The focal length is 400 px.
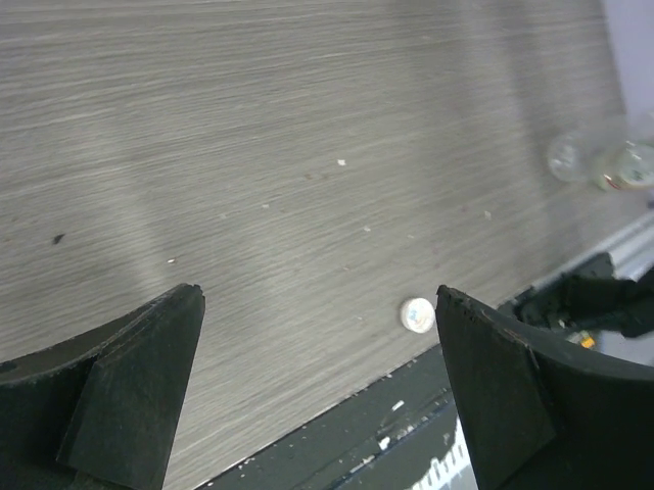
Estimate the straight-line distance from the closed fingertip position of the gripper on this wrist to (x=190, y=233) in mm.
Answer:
164

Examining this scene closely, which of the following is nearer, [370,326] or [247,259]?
[247,259]

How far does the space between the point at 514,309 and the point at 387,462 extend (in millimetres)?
217

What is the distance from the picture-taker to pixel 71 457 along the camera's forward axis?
72 mm

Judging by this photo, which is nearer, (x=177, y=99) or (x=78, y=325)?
(x=78, y=325)

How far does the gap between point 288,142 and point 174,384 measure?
23.7 cm

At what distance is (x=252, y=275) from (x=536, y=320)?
12.94 inches

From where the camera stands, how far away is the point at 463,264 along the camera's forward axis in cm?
40.8

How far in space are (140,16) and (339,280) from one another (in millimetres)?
242

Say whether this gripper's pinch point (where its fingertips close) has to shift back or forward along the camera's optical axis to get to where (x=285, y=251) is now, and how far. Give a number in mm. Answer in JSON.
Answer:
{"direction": "forward", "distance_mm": 166}

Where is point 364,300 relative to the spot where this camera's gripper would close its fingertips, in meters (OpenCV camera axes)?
(0.035, 0.028, 0.199)

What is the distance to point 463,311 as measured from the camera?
0.121 metres

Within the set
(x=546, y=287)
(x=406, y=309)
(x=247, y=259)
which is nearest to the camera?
(x=247, y=259)

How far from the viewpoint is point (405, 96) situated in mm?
384

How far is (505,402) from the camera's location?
0.093 meters

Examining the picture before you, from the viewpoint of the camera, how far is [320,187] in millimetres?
334

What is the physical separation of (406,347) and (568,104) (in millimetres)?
399

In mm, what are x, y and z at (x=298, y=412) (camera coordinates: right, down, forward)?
(-23, 130, 313)

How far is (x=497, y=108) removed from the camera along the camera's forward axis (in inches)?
17.67

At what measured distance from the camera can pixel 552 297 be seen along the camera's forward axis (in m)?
0.461

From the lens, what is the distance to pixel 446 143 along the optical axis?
407 millimetres

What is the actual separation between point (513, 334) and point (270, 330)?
0.233m

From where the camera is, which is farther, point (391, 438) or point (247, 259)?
point (391, 438)

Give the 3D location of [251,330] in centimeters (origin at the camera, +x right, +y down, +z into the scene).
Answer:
(-5.7, 6.2, 29.9)

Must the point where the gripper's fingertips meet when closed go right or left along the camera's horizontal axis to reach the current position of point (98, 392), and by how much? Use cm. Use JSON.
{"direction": "left", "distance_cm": 4.3}

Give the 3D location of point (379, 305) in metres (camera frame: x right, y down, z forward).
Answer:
(0.046, 0.052, 0.355)

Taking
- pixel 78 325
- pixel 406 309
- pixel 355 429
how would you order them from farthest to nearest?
pixel 406 309, pixel 355 429, pixel 78 325
